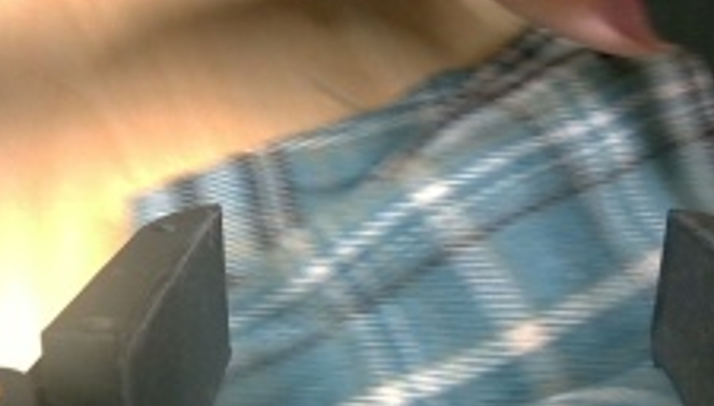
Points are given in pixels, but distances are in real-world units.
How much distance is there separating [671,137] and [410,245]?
0.051 metres

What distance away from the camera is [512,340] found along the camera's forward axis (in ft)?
0.371

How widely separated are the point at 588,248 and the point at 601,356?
18 millimetres

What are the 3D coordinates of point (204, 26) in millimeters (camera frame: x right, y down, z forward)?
(-37, -43, 169)

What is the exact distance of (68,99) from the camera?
0.160 metres

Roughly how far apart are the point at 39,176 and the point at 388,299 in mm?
83

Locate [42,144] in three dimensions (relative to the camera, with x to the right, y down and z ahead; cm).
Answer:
(-6.9, -1.3, 15.3)

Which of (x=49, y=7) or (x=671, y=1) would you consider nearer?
(x=671, y=1)

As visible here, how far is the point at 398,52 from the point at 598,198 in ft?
0.205

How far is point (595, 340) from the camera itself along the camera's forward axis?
0.371 feet

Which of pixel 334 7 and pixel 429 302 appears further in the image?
pixel 334 7

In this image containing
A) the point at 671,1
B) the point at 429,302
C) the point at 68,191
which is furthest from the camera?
the point at 68,191

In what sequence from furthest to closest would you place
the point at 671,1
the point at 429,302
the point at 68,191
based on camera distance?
the point at 68,191 → the point at 429,302 → the point at 671,1

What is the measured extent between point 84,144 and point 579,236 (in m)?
0.106

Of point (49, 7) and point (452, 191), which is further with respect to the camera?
point (49, 7)

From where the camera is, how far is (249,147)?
0.149m

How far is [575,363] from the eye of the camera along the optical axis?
0.113 meters

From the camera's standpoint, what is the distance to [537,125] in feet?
0.398

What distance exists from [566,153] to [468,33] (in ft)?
0.174

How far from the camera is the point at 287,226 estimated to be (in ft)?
0.407

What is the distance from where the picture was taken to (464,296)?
0.115 m

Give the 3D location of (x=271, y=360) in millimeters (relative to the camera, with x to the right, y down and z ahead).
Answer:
(-14, 26, 114)

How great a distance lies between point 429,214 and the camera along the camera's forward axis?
116 mm
